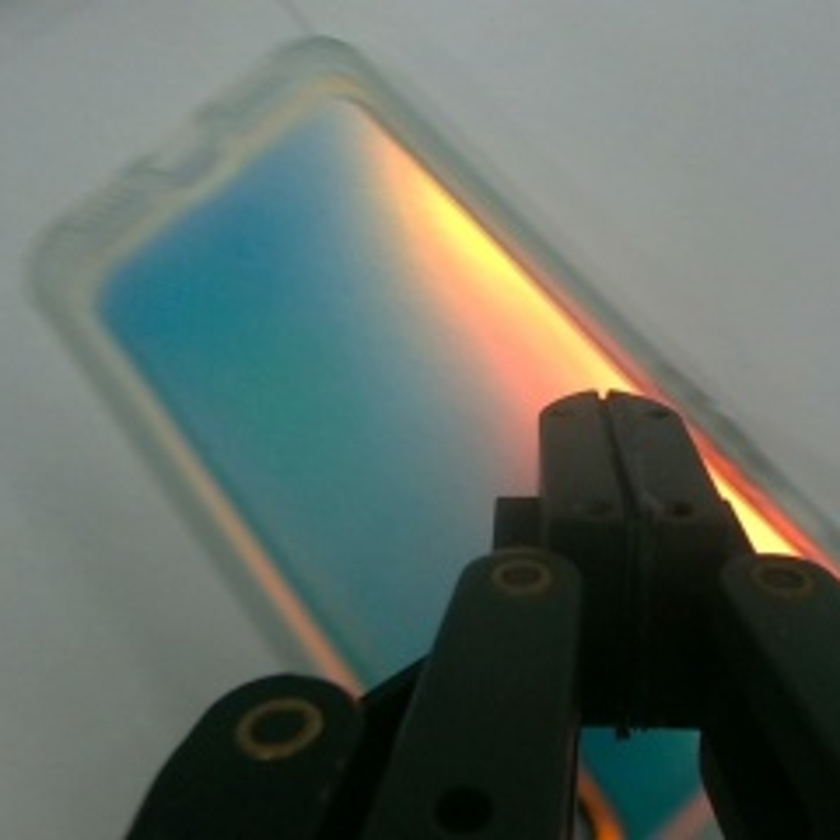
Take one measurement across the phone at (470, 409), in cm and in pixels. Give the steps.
True span ≈ 7.6 cm
Edge pixels: (263, 609), (594, 292)
Span in pixels = √((594 - 263)² + (609 - 292)²) = 458 px
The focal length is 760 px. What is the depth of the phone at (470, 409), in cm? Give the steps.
Distance from the camera = focal length · true span / span in pixels = 760 · 7.6 / 458 = 12.6 cm
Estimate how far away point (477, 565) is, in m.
0.074
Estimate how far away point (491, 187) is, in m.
0.140
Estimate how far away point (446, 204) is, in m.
0.140
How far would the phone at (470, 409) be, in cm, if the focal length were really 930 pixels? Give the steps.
Distance from the camera = focal length · true span / span in pixels = 930 · 7.6 / 458 = 15.4 cm
